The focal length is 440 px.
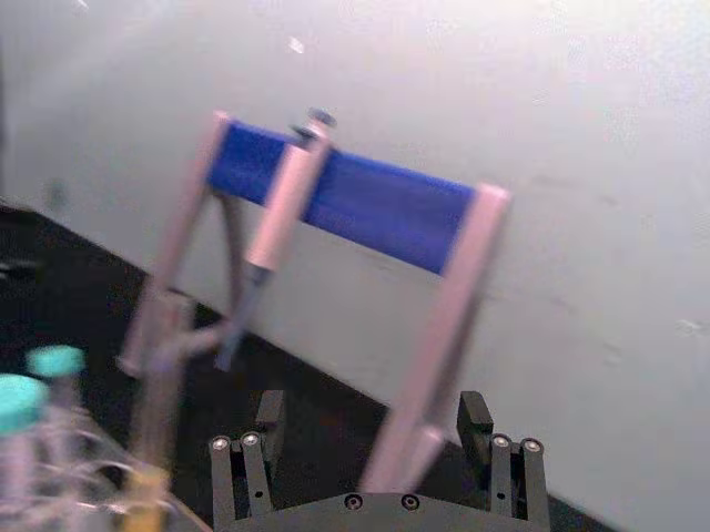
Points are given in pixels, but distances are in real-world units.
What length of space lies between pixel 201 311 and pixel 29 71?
56.1 cm

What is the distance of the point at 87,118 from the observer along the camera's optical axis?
707 millimetres

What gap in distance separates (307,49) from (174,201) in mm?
298

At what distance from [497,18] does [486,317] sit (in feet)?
0.917

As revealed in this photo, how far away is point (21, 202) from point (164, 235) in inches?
16.47

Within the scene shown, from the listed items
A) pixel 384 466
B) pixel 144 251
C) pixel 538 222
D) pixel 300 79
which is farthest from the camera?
pixel 144 251

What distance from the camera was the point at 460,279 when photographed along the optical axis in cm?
30.7

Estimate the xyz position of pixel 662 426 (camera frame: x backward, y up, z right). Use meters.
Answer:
(-0.378, -0.140, 0.271)

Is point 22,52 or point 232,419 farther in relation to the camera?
point 22,52

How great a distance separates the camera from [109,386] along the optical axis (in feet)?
1.382

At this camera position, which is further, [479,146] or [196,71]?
[196,71]

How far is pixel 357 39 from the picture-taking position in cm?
45.9

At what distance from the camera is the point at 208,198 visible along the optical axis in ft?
1.431

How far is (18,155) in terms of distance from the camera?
2.715ft

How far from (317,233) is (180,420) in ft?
0.811

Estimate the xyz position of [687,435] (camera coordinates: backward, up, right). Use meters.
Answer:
(-0.370, -0.144, 0.286)

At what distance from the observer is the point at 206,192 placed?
432 millimetres

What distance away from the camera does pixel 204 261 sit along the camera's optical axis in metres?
0.625

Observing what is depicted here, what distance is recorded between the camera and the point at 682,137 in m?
0.340

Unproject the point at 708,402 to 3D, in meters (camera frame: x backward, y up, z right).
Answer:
(-0.359, -0.113, 0.295)

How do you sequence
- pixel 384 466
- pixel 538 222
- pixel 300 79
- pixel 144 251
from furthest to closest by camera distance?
1. pixel 144 251
2. pixel 300 79
3. pixel 538 222
4. pixel 384 466

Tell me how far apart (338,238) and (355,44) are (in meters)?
0.210

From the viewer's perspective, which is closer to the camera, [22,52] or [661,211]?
[661,211]
